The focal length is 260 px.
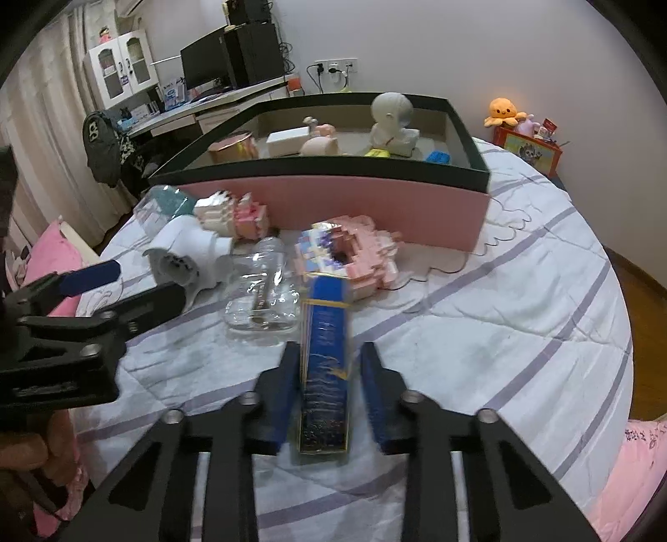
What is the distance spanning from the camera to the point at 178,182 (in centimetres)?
17.8

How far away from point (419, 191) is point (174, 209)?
18.4 cm

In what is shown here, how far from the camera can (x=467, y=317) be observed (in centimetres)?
12.5

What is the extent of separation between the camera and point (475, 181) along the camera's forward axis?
119 mm

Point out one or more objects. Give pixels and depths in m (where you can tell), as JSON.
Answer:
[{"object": "clear glass bottle", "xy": [266, 292]}, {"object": "pink brick model", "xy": [354, 254], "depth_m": 0.140}, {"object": "long blue box", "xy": [325, 354], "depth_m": 0.106}, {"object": "black-rimmed pink box", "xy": [471, 162], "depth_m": 0.148}]

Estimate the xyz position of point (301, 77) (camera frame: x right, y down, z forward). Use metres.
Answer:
(-0.159, -1.200, 1.119)

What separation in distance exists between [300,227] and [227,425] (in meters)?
0.15

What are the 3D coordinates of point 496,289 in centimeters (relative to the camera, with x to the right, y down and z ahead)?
(10.2, 0.2, 13.3)

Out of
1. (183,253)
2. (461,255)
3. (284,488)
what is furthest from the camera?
(461,255)

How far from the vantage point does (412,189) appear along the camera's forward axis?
13.6cm

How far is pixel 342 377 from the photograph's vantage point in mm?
103

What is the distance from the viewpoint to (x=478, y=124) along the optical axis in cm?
94.2

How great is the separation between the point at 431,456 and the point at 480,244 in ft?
0.49

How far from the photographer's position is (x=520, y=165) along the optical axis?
0.23m

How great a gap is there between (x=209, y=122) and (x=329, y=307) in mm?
1340

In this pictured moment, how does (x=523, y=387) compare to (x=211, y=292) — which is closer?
(x=523, y=387)

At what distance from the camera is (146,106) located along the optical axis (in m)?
1.48

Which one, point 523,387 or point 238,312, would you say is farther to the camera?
point 238,312
